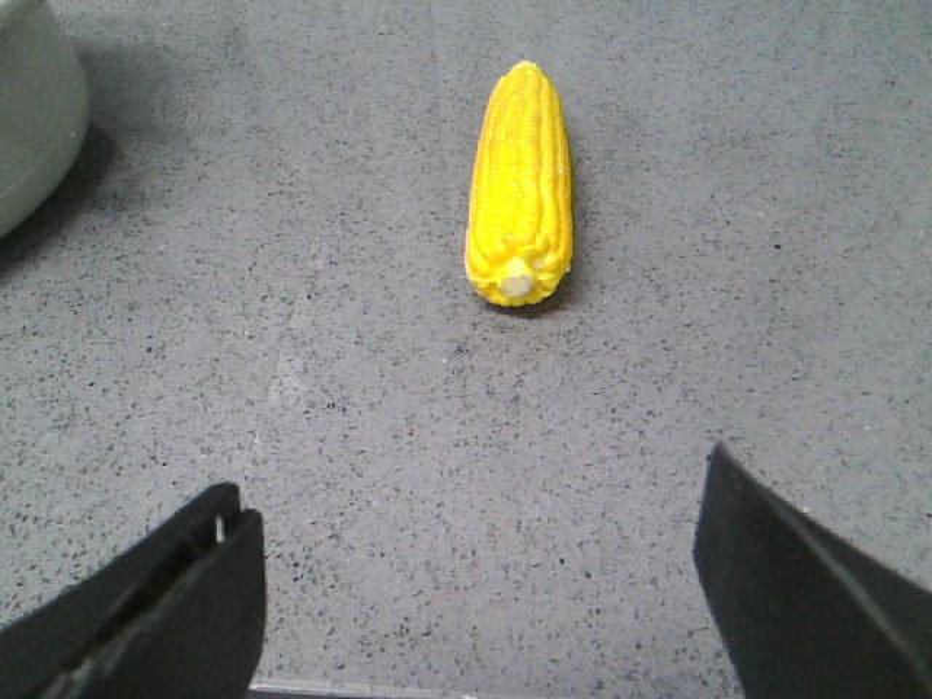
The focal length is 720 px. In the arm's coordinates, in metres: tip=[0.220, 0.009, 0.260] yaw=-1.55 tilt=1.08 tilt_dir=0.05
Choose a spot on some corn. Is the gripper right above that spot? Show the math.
Corn: at (519, 236)
Going straight down, the gripper lands: below the image
Gap right in the image ≈ 0.016 m
Gap up in the image ≈ 0.182 m
Image right, in the arm's axes = (cos(yaw), sin(yaw)) = (cos(-1.55), sin(-1.55)) = (0.021, -1.000)
Image up, in the arm's axes = (-sin(yaw), cos(yaw)) = (1.000, 0.021)
Move = gap right · image right + gap up · image up = 0.016 · (0.021, -1.000) + 0.182 · (1.000, 0.021) = (0.182, -0.012) m
Goal = tip + move = (0.220, 0.009) + (0.182, -0.012) = (0.402, -0.003) m
Length of the move = √(0.182² + (-0.012)²) = 0.182 m
Lined up (within 0.02 m)? 0.182 ≥ 0.02, so no
